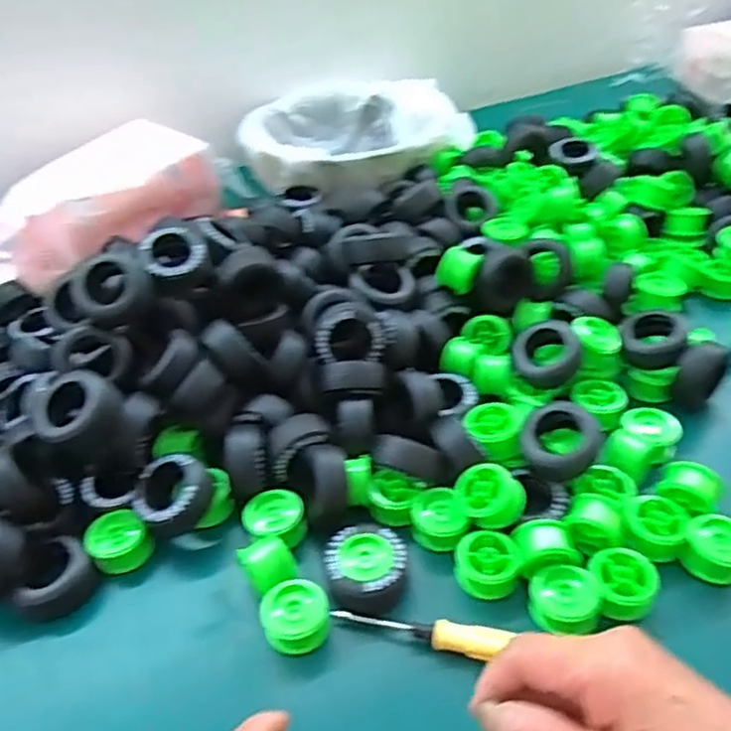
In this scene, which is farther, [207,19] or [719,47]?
[207,19]

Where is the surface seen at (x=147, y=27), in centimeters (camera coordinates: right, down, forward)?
(-32.9, -51.1, 99.9)

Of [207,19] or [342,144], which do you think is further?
[207,19]

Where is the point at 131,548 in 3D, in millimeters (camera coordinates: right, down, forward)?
(-143, 112, 405)

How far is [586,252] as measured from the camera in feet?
1.83

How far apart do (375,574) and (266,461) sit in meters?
0.10

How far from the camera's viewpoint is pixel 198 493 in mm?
405

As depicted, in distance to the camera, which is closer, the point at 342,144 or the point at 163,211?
the point at 163,211

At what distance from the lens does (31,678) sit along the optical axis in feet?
1.24

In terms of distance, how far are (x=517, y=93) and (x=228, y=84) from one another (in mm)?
464

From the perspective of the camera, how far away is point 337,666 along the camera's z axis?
1.204 ft

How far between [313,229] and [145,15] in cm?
62.7

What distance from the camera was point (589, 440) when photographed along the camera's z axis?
0.41 m

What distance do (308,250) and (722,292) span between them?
0.36m

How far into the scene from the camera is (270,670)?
1.195ft

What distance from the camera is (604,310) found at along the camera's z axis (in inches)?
19.83

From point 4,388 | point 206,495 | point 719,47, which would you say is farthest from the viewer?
point 719,47

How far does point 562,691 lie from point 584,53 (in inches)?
37.09

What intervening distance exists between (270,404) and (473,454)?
0.14m

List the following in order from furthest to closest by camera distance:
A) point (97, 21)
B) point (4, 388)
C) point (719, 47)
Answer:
1. point (97, 21)
2. point (719, 47)
3. point (4, 388)

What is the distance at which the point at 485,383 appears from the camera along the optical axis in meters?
0.48

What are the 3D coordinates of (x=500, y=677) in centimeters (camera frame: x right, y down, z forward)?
(5.4, 12.6, 26.7)

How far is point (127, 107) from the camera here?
1.04 meters
